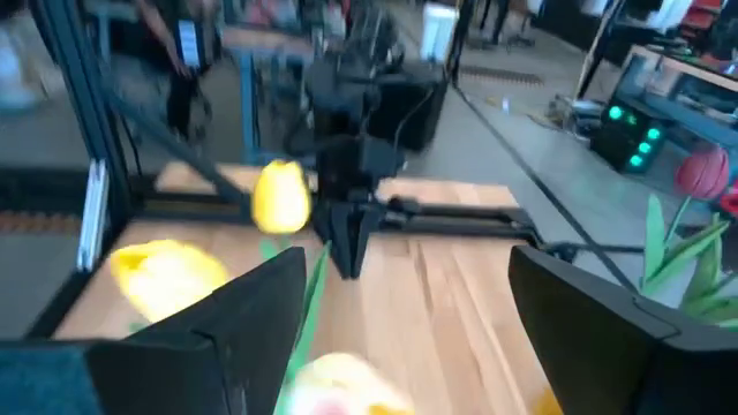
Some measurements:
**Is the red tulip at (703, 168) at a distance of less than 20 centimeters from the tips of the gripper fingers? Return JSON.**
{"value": false}

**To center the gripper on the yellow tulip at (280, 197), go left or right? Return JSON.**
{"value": "left"}

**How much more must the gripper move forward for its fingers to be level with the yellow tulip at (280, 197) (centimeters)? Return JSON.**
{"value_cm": 11.9}

